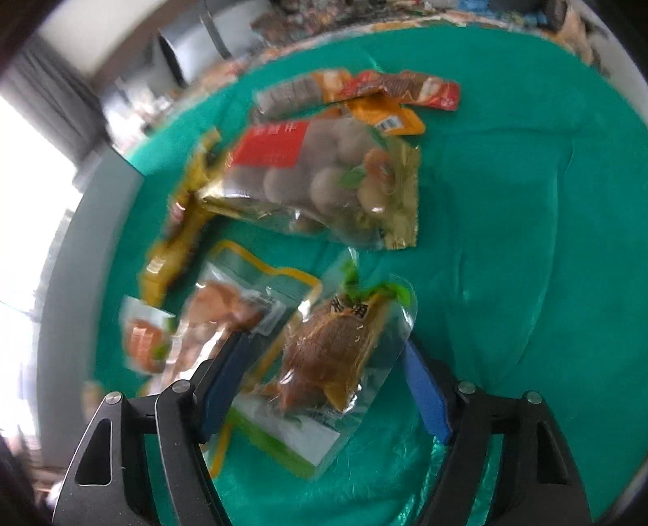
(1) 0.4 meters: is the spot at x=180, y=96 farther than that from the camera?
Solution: Yes.
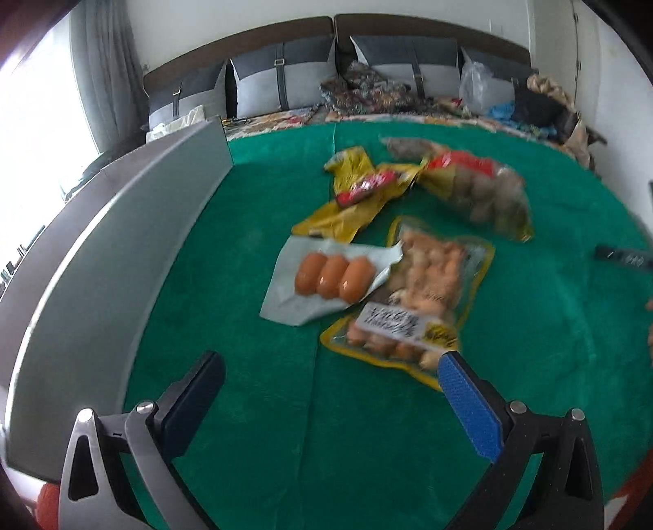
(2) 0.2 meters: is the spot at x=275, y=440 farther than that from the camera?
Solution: No.
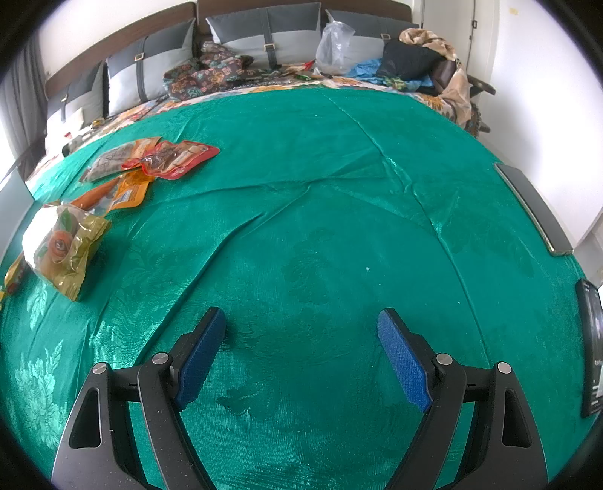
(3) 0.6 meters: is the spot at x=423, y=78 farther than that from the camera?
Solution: Yes.
